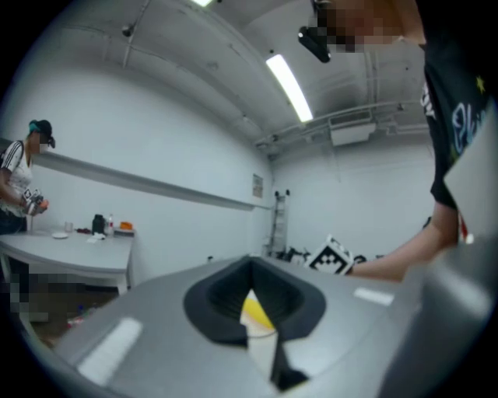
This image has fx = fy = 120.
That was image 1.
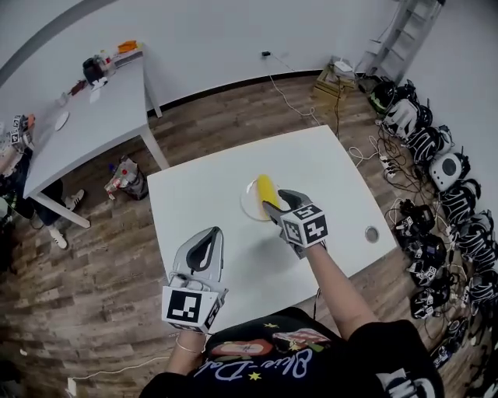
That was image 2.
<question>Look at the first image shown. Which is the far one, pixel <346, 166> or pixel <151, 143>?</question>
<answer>pixel <346, 166></answer>
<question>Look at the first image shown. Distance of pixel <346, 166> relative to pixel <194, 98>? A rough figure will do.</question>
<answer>3.4 m</answer>
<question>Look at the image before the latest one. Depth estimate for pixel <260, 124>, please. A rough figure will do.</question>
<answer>2.3 m</answer>
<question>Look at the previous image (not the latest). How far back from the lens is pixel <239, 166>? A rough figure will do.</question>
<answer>2.4 m</answer>
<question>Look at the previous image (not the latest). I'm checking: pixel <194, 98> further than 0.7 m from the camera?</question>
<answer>yes</answer>
